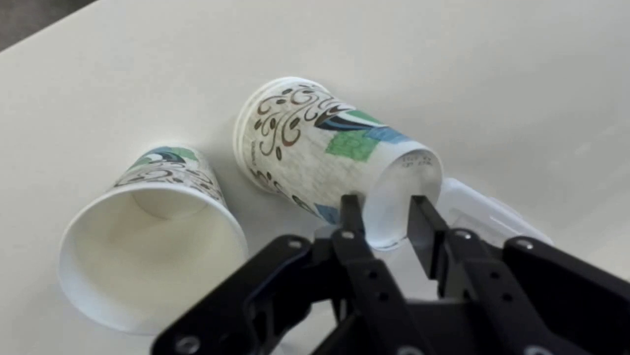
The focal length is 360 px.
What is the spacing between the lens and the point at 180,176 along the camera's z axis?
0.201 m

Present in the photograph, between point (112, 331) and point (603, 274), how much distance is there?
35.6 cm

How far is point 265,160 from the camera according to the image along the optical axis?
0.250 meters

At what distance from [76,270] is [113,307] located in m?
0.029

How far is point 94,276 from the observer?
0.198 meters

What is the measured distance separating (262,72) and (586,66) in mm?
333

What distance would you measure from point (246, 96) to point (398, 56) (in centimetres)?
13.2

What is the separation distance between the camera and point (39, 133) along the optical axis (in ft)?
0.816

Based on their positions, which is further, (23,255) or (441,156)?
(441,156)

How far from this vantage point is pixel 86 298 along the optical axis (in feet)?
0.616

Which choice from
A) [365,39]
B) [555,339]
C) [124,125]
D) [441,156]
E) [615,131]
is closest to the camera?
[555,339]

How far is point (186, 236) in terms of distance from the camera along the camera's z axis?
288 mm

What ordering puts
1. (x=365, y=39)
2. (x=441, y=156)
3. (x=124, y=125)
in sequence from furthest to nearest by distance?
(x=441, y=156) > (x=365, y=39) > (x=124, y=125)

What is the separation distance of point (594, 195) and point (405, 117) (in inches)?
11.96

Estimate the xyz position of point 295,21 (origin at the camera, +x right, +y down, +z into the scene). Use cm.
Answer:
(-1.7, -11.8, 27.0)

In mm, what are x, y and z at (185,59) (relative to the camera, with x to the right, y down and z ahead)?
(-95, -85, 258)

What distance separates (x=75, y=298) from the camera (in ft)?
0.594

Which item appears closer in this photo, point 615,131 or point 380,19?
point 380,19

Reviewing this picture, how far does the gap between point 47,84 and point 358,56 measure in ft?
0.731

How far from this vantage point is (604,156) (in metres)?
0.431

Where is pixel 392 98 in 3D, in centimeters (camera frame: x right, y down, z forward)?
(6.6, -7.1, 31.9)

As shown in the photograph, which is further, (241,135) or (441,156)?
(441,156)

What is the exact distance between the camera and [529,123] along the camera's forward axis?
0.376 metres
